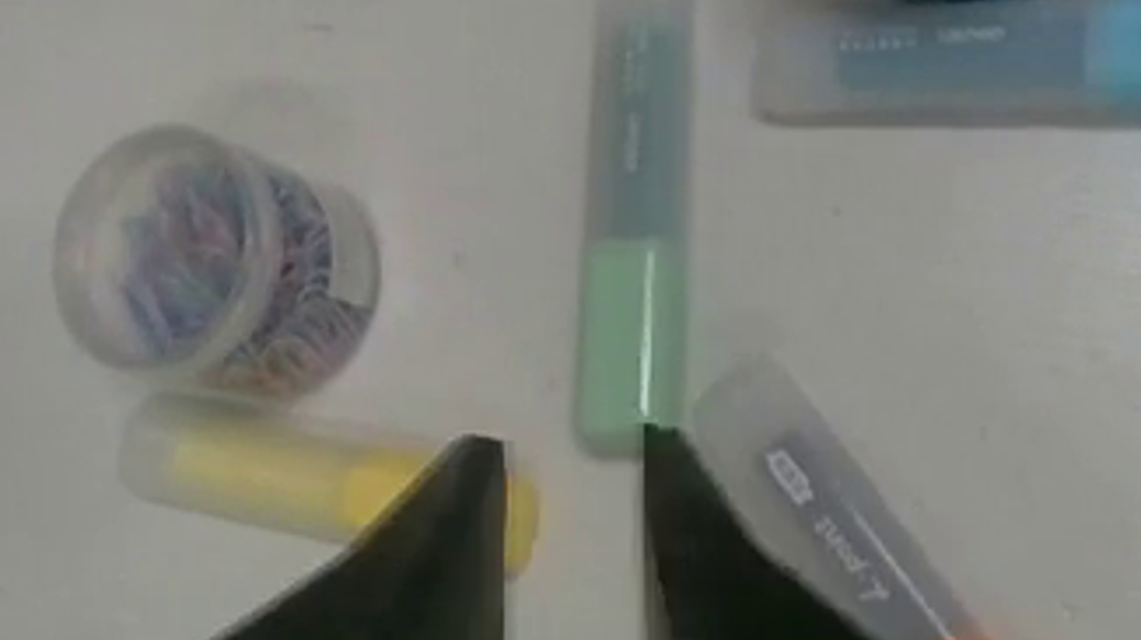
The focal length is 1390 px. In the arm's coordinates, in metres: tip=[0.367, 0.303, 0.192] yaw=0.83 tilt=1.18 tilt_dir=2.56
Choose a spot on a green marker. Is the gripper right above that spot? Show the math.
Green marker: at (642, 78)
Going straight down, the gripper lands at: (876, 559)
Error right in the picture: about -0.045 m
Error up in the picture: about 0.111 m
Picture right, in the arm's axes = (cos(yaw), sin(yaw)) = (cos(0.83), sin(0.83)) = (0.675, 0.738)
Picture up, in the arm's axes = (-sin(yaw), cos(yaw)) = (-0.738, 0.675)
Move = error right * picture right + error up * picture up = -0.045 * (0.675, 0.738) + 0.111 * (-0.738, 0.675) = (-0.112, 0.042) m
New position = tip + move = (0.367, 0.303) + (-0.112, 0.042) = (0.255, 0.345) m
Distance to move = sqrt((-0.112)^2 + 0.042^2) = 0.120 m
Lined up (within 0.02 m)? 0.120 >= 0.02, so no
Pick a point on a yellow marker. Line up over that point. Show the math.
Yellow marker: at (201, 456)
Going straight down, the gripper lands at: (876, 559)
Error right in the picture: about -0.172 m
Error up in the picture: about 0.032 m
Picture right, in the arm's axes = (cos(yaw), sin(yaw)) = (cos(0.83), sin(0.83)) = (0.675, 0.738)
Picture up, in the arm's axes = (-sin(yaw), cos(yaw)) = (-0.738, 0.675)
Move = error right * picture right + error up * picture up = -0.172 * (0.675, 0.738) + 0.032 * (-0.738, 0.675) = (-0.140, -0.105) m
New position = tip + move = (0.367, 0.303) + (-0.140, -0.105) = (0.227, 0.198) m
Distance to move = sqrt((-0.140)^2 + (-0.105)^2) = 0.175 m
Lined up already (within 0.02 m)? 0.175 >= 0.02, so no
